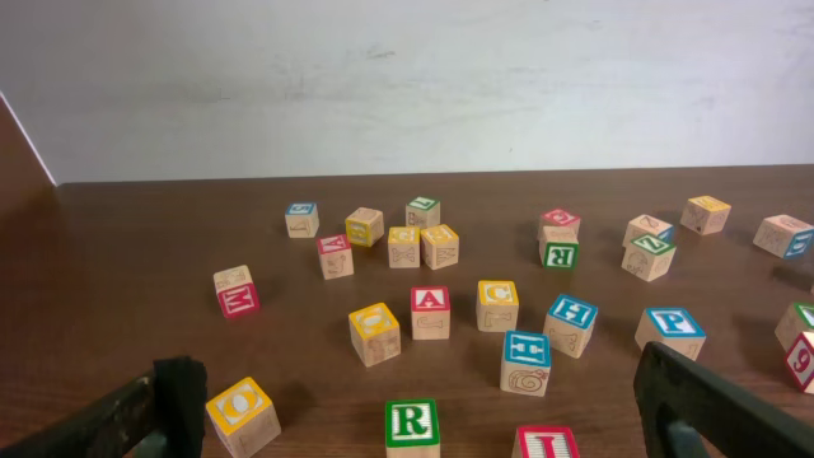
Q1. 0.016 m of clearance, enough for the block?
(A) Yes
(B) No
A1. B

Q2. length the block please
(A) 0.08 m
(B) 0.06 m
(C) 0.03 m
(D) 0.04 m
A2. D

